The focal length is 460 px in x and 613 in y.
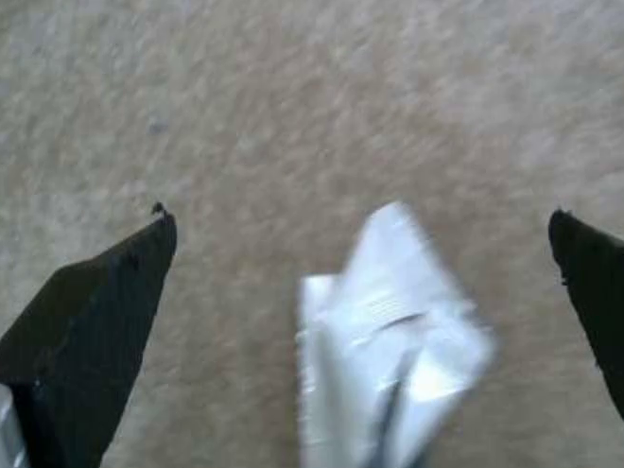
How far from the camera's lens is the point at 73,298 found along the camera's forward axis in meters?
0.085

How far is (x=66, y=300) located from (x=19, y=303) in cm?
16.2

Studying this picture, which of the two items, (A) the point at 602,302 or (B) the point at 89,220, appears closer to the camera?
(A) the point at 602,302

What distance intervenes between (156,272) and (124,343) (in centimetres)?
2.0

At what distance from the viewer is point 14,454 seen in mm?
66

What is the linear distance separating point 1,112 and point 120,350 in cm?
23.0

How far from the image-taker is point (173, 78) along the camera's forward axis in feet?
0.800

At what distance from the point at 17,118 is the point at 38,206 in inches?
2.08

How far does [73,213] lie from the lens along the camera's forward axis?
0.751ft

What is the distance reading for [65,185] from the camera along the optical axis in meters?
0.236

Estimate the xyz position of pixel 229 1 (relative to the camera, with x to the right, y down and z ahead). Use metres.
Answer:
(-0.046, -0.097, 0.257)

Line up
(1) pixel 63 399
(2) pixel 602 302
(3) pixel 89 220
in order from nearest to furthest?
(1) pixel 63 399
(2) pixel 602 302
(3) pixel 89 220

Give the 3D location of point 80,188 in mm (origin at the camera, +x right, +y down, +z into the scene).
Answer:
(-115, -17, 234)

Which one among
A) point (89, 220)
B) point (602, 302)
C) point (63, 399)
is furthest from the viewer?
point (89, 220)

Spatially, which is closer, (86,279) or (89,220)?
(86,279)

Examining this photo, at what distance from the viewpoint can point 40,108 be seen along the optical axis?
0.259m

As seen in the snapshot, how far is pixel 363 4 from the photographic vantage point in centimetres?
23.5

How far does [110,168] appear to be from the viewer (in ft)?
0.766

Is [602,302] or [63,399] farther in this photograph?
[602,302]

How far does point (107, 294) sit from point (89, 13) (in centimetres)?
23.7

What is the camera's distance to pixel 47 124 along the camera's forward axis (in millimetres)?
254

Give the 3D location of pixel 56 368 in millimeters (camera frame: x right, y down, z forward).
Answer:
(-40, 16, 73)
